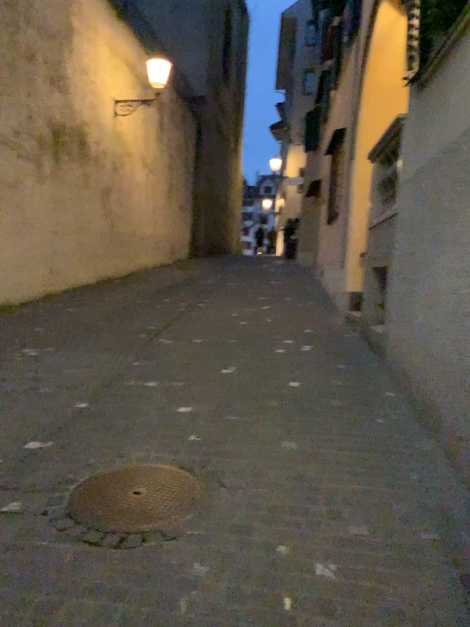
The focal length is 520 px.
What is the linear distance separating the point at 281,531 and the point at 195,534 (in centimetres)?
41

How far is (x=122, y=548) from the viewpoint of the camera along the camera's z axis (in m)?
2.35

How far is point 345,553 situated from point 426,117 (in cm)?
318

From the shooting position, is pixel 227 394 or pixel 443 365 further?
pixel 227 394

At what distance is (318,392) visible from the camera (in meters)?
4.57

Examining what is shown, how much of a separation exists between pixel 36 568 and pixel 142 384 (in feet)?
8.32

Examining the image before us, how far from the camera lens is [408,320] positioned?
3998 mm

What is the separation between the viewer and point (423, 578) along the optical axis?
2246mm

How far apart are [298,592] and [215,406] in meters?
2.13

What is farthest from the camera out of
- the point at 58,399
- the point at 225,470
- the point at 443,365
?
the point at 58,399

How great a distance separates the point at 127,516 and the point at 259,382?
239 centimetres

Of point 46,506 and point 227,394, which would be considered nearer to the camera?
point 46,506

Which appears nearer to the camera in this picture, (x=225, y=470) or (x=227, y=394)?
(x=225, y=470)

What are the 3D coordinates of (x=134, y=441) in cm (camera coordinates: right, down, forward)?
(-67, 91, 353)

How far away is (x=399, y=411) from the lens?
4.12m

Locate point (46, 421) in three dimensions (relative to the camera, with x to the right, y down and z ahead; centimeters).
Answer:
(-137, 84, 381)

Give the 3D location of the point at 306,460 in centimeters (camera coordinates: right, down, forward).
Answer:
(45, 96, 327)

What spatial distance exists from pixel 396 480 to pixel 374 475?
13 centimetres

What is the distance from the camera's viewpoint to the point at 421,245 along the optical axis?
4.10 meters

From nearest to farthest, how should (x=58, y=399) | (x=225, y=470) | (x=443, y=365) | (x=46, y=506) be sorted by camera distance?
(x=46, y=506) → (x=225, y=470) → (x=443, y=365) → (x=58, y=399)

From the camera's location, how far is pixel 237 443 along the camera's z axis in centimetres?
351

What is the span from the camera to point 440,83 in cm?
396

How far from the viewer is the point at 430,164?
4.08m
